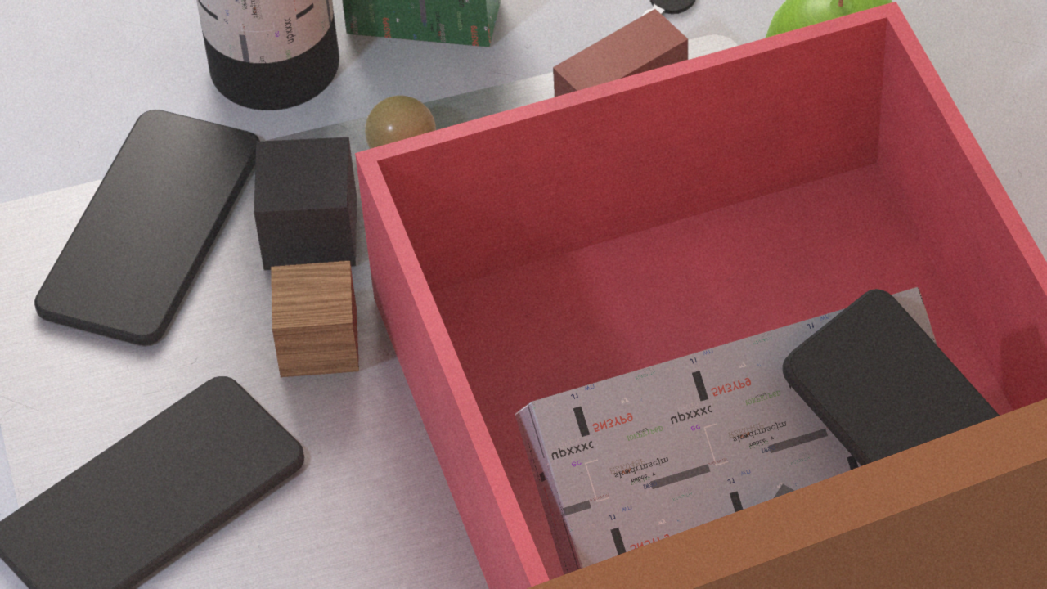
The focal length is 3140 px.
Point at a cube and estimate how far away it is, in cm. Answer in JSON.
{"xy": [305, 201], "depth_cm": 168.8}
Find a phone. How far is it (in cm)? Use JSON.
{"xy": [148, 227], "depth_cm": 173.7}
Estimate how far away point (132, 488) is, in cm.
162.7
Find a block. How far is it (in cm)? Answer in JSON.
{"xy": [314, 319], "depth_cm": 164.8}
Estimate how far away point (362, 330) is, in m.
1.70
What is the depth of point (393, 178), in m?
1.63
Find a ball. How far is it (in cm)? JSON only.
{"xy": [397, 120], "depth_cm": 173.8}
